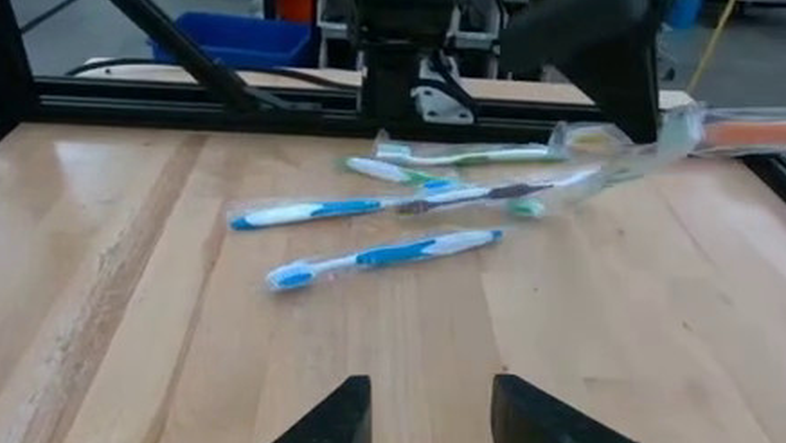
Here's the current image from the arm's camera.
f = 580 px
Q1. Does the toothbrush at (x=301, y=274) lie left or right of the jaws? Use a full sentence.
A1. In this image, the toothbrush at (x=301, y=274) sits on the gripper's left.

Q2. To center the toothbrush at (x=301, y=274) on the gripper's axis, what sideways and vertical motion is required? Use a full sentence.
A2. In the end effector's frame, pointing the fingers straight at the toothbrush at (x=301, y=274) calls for a shift of 6.0 cm to the left and 6.9 cm down.

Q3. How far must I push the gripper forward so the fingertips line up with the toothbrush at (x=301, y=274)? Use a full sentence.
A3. Along where the gripper points, the separation between its tips and the toothbrush at (x=301, y=274) is 28.0 cm.

